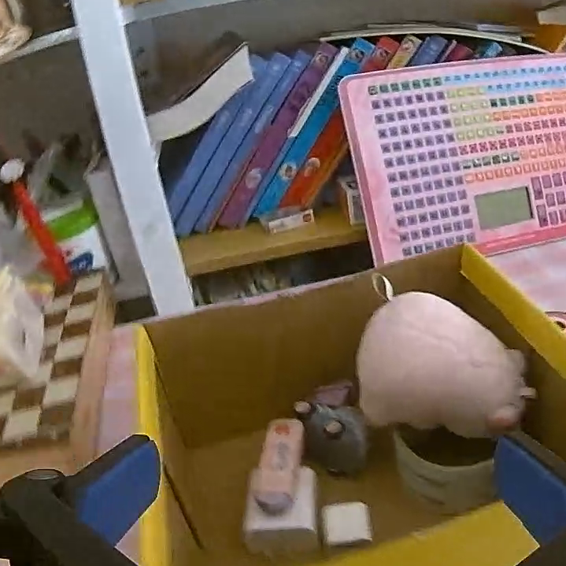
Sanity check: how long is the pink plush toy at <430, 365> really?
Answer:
102 millimetres
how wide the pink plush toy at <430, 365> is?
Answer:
73 millimetres
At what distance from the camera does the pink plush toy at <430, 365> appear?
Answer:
332 millimetres
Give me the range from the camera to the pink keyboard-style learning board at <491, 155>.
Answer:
623 millimetres
